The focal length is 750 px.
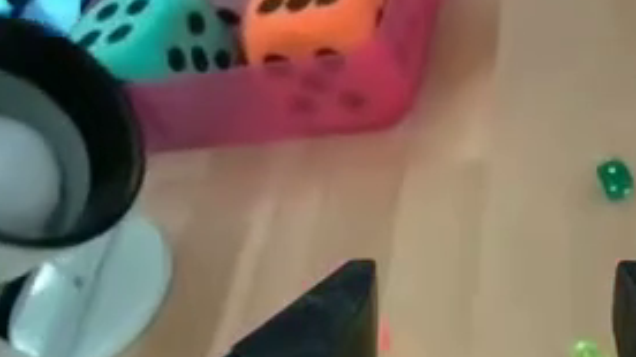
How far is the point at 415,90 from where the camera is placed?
1.509 ft

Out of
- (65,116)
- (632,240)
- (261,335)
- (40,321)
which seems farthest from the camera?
(40,321)

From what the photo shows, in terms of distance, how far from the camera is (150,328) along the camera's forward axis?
16.96 inches

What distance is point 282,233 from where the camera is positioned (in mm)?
434

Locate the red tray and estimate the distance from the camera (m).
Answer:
(365, 88), 0.429 m

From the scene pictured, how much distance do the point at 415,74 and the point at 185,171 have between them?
0.166 metres

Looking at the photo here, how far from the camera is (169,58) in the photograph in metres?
0.485

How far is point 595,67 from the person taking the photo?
0.412 m

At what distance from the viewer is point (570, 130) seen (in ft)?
1.284

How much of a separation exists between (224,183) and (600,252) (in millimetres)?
242

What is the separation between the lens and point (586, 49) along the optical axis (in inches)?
16.70

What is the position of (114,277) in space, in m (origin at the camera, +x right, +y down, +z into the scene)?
(-0.118, 0.058, 0.460)

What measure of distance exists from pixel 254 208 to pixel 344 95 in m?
0.088

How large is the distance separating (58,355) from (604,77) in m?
0.343

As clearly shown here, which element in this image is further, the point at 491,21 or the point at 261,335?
the point at 491,21

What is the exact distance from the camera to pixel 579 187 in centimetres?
36.6

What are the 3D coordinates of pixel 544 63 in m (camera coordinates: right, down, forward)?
(0.137, -0.069, 0.432)
